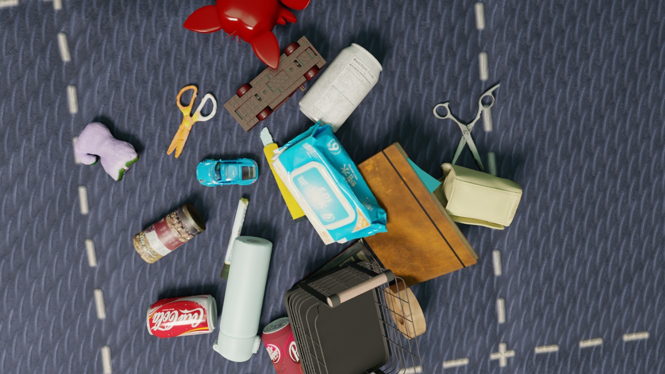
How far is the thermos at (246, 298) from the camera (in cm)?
81.2
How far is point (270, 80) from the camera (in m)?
0.753
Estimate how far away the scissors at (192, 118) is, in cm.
80.5
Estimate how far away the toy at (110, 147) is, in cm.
78.7
